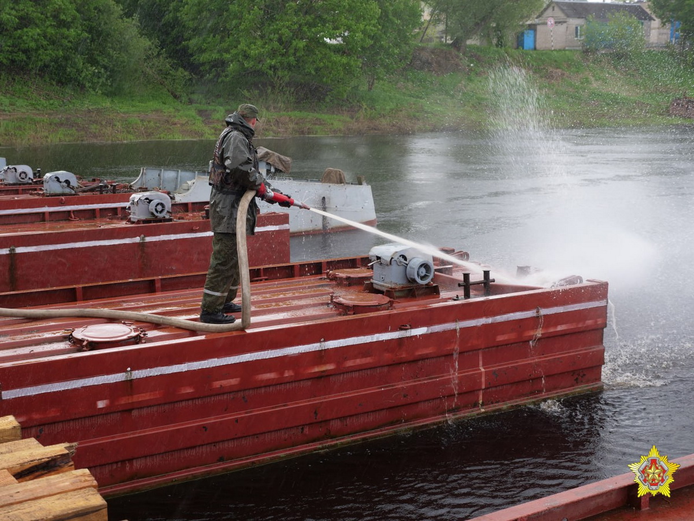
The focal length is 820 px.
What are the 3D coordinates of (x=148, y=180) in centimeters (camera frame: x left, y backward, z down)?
(488, -2014, -197)

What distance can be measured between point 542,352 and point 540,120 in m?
49.7

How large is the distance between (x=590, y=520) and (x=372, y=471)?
270cm

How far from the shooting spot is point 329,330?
7660 mm

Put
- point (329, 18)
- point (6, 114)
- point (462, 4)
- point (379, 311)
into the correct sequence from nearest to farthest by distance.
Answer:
point (379, 311)
point (6, 114)
point (329, 18)
point (462, 4)

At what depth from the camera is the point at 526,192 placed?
95.0 ft

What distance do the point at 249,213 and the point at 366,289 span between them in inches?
76.3

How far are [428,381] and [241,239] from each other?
8.15 feet

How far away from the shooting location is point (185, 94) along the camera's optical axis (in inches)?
2088

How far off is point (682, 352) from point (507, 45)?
6665 cm

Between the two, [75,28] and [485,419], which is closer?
[485,419]

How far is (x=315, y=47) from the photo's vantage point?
176ft

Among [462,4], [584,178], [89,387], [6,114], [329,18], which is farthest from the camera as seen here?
[462,4]

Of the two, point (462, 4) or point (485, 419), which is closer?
point (485, 419)

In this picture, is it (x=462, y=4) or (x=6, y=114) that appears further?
(x=462, y=4)

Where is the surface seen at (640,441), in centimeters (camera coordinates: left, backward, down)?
(-306, -852, 188)

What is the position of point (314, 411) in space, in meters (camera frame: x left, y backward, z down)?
(0.31, -7.74, 1.43)

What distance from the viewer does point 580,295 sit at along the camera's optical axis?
9.06 m

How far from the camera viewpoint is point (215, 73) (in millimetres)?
54656

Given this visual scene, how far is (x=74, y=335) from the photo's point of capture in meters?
7.14

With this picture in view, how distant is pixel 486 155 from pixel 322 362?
3370 cm

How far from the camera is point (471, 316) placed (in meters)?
8.41

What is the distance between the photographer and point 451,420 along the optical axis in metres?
8.59
